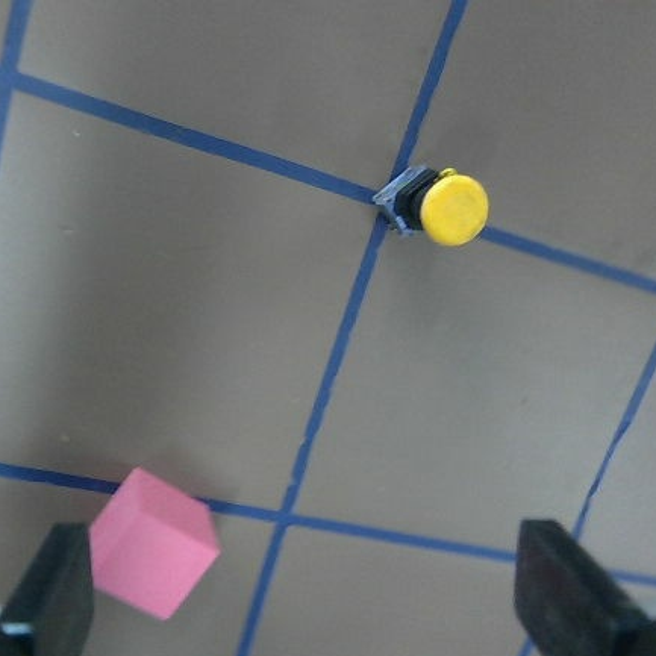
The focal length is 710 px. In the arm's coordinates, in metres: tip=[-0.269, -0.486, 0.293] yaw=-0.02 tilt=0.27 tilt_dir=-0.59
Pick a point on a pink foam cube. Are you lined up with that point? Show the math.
Pink foam cube: at (153, 537)
Where the gripper would land: (167, 260)
Offset right in the image ≈ -0.024 m
Offset up in the image ≈ -0.159 m
Image right, in the arm's axes = (cos(yaw), sin(yaw)) = (cos(-0.02), sin(-0.02)) = (1.000, -0.020)
Image up, in the arm's axes = (-sin(yaw), cos(yaw)) = (0.020, 1.000)
Move = offset right × image right + offset up × image up = -0.024 × (1.000, -0.020) + (-0.159) × (0.020, 1.000) = (-0.027, -0.159) m
Goal = tip + move = (-0.269, -0.486) + (-0.027, -0.159) = (-0.296, -0.645) m
Length of the move = √((-0.027)² + (-0.159)²) = 0.161 m
Lined up (within 0.02 m)? 0.161 ≥ 0.02, so no
